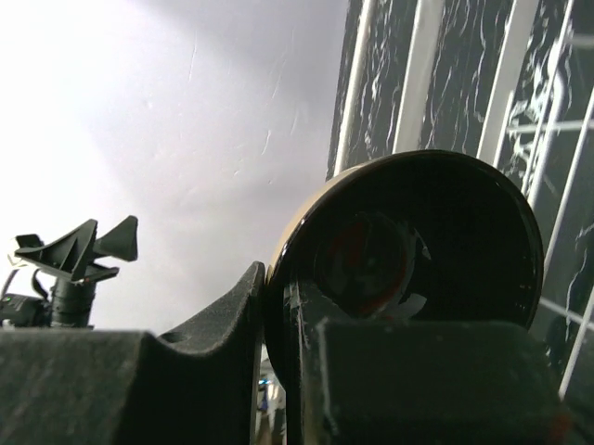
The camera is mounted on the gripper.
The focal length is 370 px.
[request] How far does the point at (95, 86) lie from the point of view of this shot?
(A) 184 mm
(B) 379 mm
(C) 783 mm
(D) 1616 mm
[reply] (C)
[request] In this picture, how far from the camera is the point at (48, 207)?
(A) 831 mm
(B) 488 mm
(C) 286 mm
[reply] (A)
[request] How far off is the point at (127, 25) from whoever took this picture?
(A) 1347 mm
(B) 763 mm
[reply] (B)
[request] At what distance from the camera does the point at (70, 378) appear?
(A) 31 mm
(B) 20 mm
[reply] (A)
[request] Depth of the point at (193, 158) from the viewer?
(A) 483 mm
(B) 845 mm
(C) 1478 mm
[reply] (B)
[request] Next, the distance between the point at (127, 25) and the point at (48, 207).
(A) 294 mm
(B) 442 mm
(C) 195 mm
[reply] (B)
